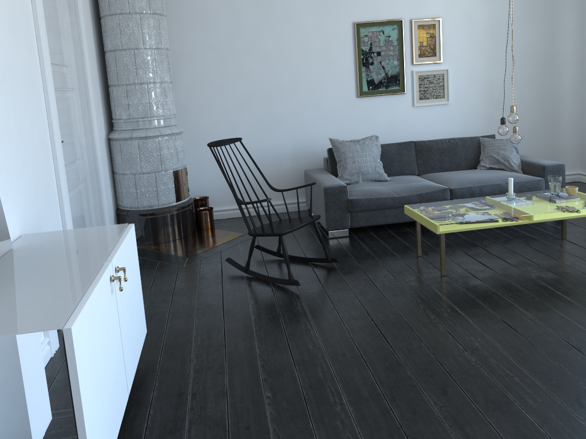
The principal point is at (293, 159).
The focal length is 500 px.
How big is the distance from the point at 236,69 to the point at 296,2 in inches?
37.7

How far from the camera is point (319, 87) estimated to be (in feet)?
18.1

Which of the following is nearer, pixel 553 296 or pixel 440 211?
pixel 553 296

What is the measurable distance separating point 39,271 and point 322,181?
6238 mm

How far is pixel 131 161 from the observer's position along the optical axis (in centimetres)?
467

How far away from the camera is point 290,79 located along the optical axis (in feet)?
17.9

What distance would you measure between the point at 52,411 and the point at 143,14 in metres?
3.75

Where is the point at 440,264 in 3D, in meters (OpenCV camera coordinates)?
(1.04, 0.74, 3.53)

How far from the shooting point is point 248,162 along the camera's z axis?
551 cm

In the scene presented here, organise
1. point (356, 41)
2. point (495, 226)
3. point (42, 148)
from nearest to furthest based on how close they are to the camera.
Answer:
1. point (42, 148)
2. point (495, 226)
3. point (356, 41)

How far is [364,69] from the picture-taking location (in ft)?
18.3

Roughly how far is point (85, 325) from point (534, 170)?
452cm

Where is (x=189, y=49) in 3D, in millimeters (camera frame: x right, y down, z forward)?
(-1083, -1148, 5252)

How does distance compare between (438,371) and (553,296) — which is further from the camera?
(553,296)

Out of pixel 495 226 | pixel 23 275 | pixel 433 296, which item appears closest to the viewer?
pixel 433 296

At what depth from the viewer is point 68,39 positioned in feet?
13.0

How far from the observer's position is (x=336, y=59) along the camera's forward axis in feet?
18.1

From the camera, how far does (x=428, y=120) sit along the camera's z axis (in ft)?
18.9

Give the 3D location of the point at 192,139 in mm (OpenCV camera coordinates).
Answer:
(-1073, -217, 5382)

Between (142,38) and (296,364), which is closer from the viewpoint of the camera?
(296,364)

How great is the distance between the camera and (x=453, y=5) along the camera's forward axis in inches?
222

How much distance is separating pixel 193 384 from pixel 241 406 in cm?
32

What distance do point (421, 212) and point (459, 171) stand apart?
6.78m
